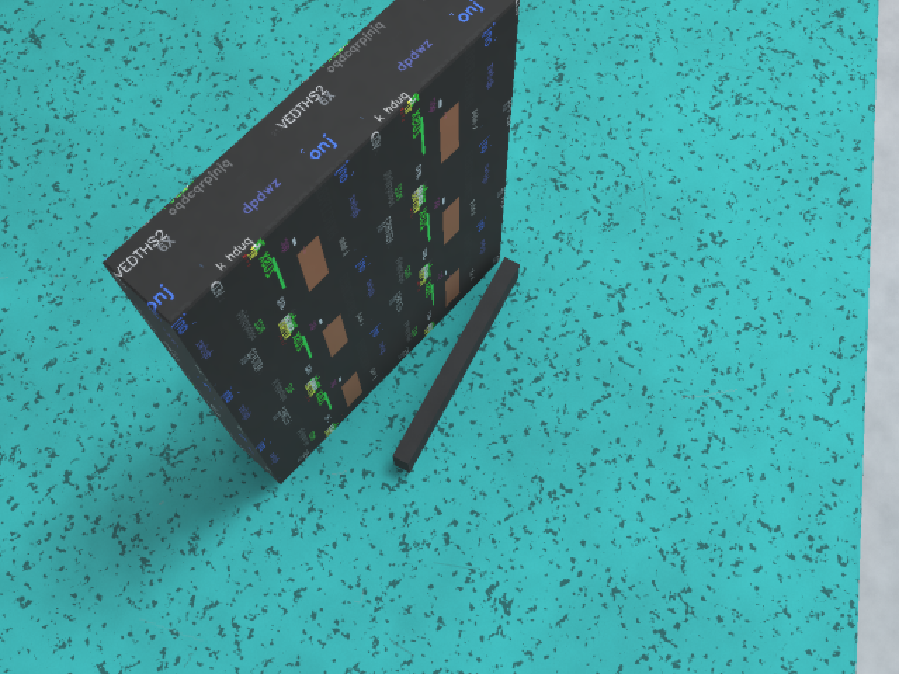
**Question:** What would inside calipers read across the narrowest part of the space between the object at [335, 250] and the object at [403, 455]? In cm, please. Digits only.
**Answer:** 0.6

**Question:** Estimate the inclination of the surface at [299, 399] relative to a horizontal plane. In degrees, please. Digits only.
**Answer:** 90

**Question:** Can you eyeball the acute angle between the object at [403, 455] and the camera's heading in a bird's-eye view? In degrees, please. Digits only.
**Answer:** 30

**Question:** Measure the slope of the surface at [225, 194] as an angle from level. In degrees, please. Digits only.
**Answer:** 0

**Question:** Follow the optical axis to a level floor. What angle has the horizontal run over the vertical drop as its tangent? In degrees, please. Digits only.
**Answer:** 21

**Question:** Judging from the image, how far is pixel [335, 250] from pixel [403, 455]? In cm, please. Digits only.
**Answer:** 16.0

